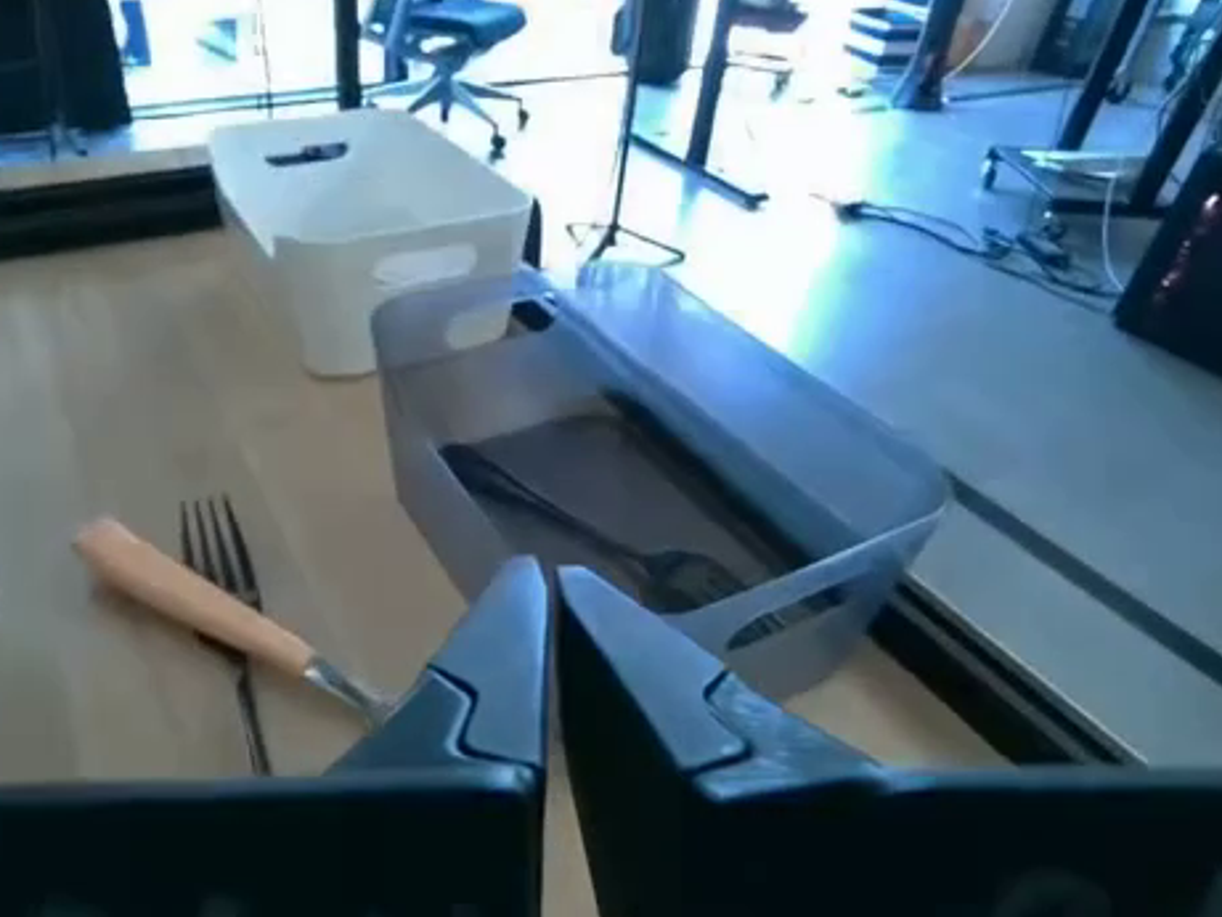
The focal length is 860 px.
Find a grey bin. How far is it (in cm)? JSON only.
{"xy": [624, 398], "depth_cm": 43.0}
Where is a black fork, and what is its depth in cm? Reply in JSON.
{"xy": [213, 541], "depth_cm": 35.3}
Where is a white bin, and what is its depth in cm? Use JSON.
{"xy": [383, 197], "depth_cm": 58.2}
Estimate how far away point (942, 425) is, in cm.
199.9
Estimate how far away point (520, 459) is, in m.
0.406
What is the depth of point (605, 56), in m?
3.594
